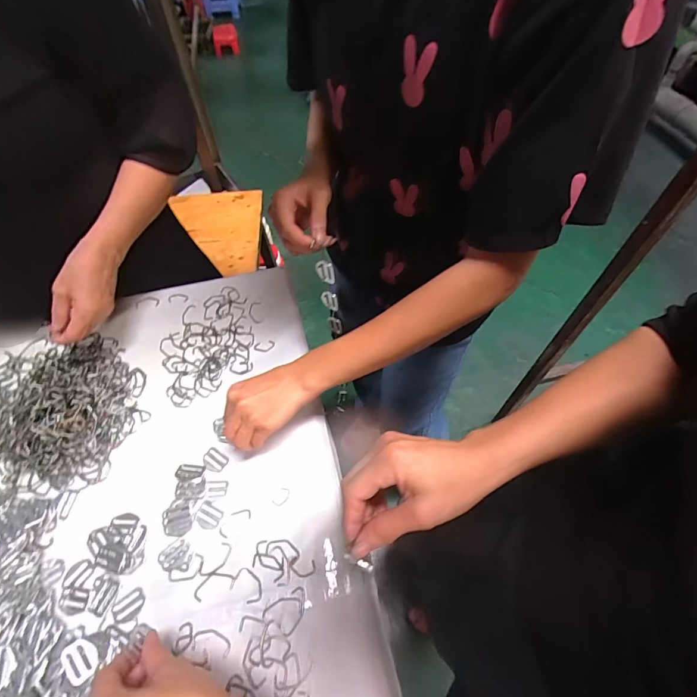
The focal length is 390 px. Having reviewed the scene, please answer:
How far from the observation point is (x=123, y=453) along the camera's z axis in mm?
488

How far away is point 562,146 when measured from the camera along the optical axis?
297 mm

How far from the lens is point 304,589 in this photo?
400 mm

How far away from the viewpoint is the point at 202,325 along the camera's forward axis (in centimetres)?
59.1

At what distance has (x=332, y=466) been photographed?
1.561ft

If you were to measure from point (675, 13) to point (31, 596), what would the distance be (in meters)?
0.716

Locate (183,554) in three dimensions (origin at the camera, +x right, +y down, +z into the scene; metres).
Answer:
(-0.177, 0.221, 0.422)

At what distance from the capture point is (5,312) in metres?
0.583

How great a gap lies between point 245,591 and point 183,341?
1.107 ft

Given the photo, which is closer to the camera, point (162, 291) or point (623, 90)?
point (623, 90)

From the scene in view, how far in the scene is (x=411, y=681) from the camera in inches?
34.41

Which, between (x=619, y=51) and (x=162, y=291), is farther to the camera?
(x=162, y=291)

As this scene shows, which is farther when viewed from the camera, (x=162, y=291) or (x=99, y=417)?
(x=162, y=291)

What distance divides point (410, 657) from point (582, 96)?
1.108 meters

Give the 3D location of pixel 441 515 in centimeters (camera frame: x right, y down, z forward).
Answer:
(6.4, 11.4, 26.7)

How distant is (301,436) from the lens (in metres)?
0.486

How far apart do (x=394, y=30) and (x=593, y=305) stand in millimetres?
601

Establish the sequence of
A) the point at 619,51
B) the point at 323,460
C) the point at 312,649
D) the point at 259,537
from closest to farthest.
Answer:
the point at 619,51
the point at 312,649
the point at 259,537
the point at 323,460

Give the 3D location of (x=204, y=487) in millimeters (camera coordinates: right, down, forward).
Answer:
(-167, 161, 456)

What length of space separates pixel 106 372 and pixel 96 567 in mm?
245

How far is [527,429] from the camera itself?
11.60 inches

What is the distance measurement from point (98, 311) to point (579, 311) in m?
0.832

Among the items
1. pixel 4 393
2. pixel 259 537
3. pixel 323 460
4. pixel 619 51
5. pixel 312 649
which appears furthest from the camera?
pixel 4 393
